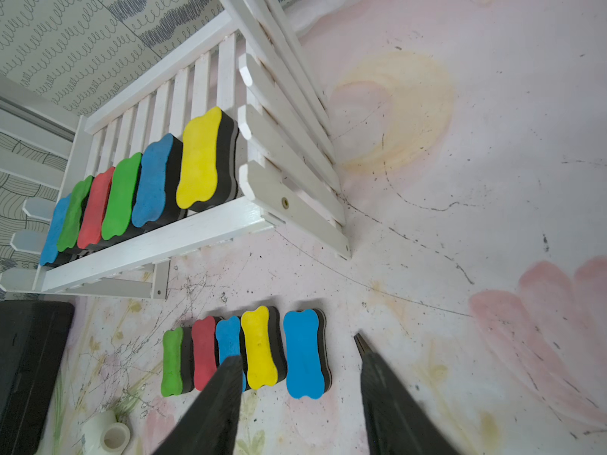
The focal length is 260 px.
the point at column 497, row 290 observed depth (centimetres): 20.5
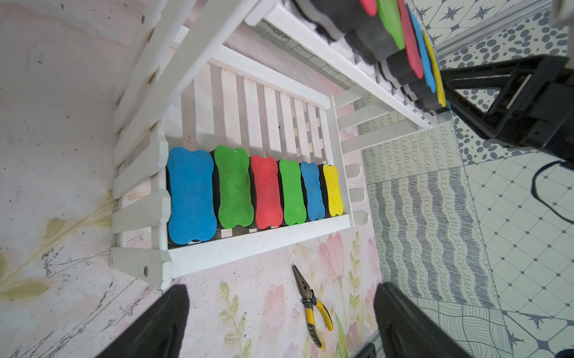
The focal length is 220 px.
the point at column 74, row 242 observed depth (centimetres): 22.8
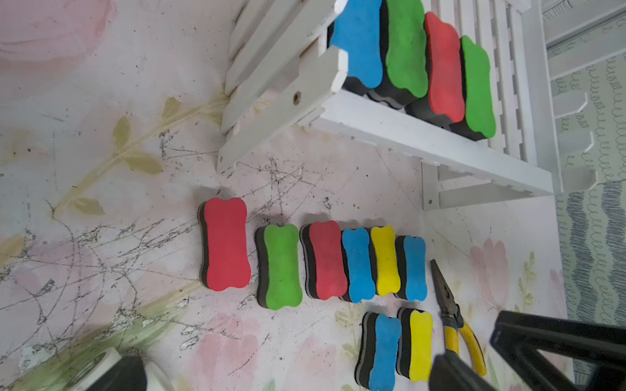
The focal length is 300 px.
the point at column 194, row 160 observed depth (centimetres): 26.0
